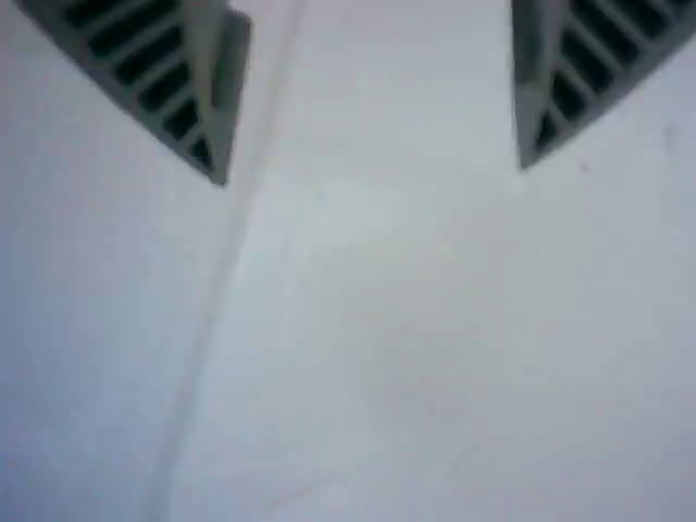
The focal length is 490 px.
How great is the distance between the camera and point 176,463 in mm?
176

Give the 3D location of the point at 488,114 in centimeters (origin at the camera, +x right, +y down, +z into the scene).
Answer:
(4.6, -4.2, 14.9)

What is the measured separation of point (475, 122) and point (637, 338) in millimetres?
90

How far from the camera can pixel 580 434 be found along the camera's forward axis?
171mm

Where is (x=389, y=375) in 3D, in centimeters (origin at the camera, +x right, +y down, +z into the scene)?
(1.8, 4.1, 16.8)

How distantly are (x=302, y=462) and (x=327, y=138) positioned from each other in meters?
0.112

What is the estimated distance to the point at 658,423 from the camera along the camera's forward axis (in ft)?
0.557

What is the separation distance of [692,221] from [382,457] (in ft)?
0.416

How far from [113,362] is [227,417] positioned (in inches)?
1.68

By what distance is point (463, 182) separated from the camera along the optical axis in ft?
0.504

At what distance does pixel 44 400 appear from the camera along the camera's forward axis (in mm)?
171

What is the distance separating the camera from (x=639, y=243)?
6.17 inches

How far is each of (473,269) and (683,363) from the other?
7.9 centimetres

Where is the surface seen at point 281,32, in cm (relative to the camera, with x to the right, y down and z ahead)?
(-1.6, -6.5, 14.5)

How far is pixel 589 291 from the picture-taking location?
0.526ft

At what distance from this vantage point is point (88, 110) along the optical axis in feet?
0.495

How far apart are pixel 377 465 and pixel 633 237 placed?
0.373ft

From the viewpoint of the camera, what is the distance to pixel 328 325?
0.164 m
